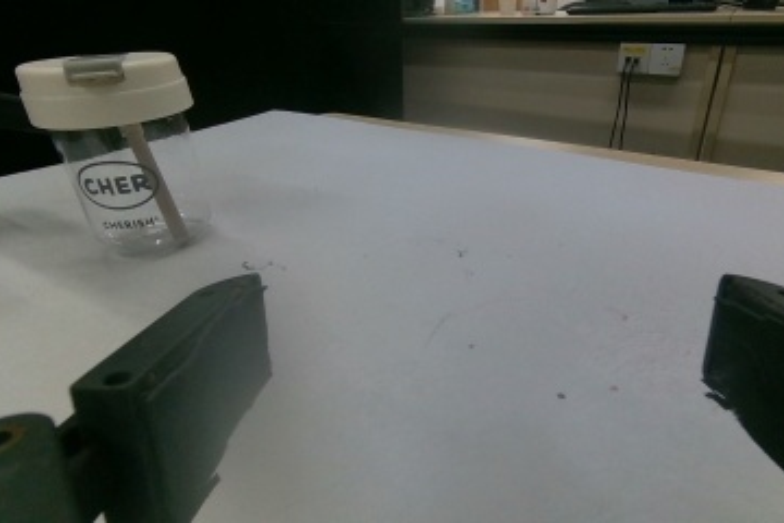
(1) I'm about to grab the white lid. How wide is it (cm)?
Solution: About 3.8 cm
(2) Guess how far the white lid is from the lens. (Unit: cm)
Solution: About 25.0 cm
